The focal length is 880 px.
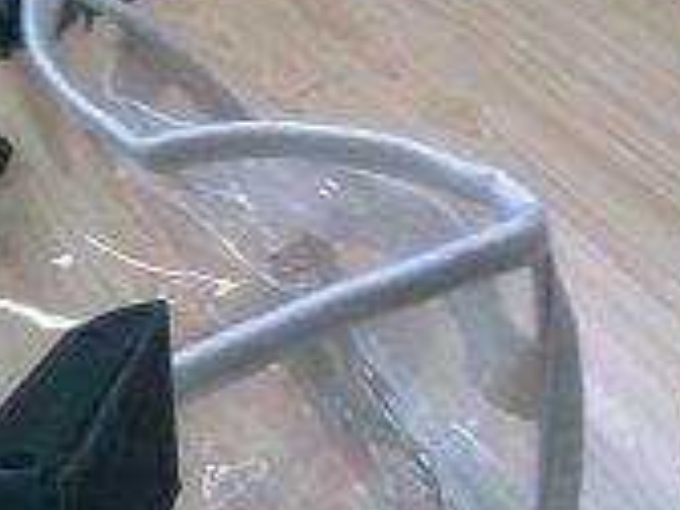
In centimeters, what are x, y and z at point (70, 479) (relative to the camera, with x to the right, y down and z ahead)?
(-2.1, 1.7, 6.8)

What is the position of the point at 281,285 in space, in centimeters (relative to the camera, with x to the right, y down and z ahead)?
(-2.7, 1.5, 41.5)

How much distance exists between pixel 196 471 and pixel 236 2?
1.087ft

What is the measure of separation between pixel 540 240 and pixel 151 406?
82 mm

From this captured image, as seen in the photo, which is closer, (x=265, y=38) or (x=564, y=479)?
(x=564, y=479)

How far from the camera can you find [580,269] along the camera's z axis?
40.0 centimetres

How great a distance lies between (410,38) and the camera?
1.728 ft

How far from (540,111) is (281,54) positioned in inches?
6.30

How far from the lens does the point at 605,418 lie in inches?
13.71

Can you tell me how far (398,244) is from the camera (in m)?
0.239

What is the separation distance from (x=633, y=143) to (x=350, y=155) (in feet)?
1.016

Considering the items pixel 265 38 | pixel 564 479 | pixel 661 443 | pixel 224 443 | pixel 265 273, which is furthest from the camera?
pixel 265 38

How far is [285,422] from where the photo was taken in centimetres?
36.5

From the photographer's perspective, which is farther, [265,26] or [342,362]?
[265,26]

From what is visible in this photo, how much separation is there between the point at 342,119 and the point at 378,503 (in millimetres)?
229

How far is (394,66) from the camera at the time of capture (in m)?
0.512

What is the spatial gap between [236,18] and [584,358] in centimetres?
32.1

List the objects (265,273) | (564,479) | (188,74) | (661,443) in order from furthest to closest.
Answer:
(265,273), (661,443), (188,74), (564,479)

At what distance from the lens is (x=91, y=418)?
7.5 centimetres

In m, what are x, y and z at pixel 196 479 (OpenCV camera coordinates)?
(-0.058, 0.091, 0.353)

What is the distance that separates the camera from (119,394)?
8.0cm

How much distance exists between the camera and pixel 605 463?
13.23 inches

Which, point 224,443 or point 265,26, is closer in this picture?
point 224,443
